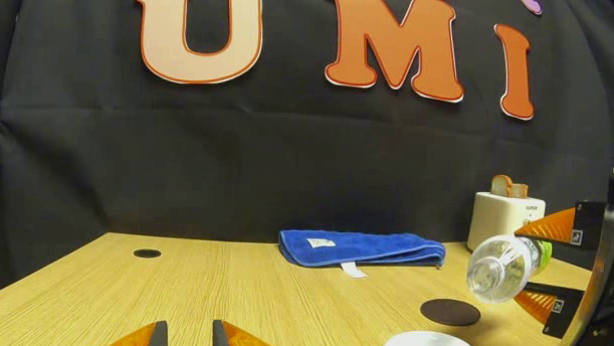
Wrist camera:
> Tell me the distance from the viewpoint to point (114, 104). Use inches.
approx. 24.2 in
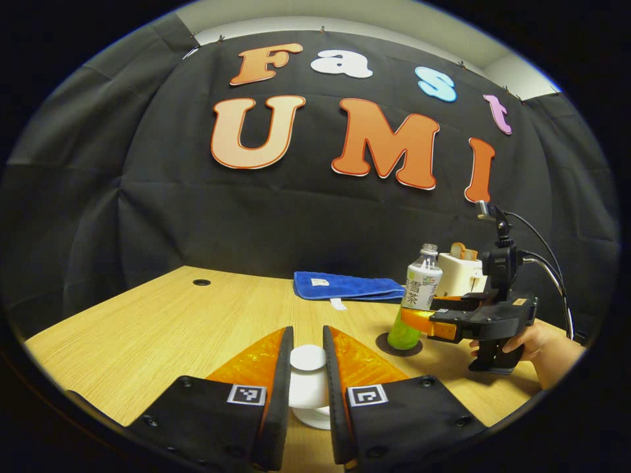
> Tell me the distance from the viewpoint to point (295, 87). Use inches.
approx. 21.8 in
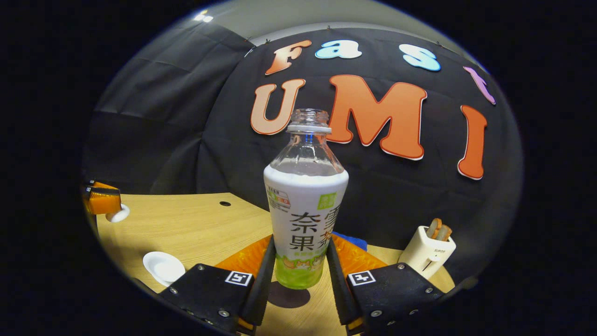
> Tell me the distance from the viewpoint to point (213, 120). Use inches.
approx. 32.2 in
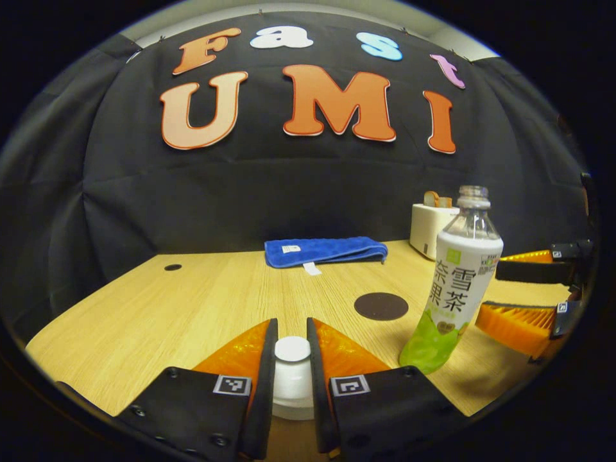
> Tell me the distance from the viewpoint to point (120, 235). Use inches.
approx. 20.2 in
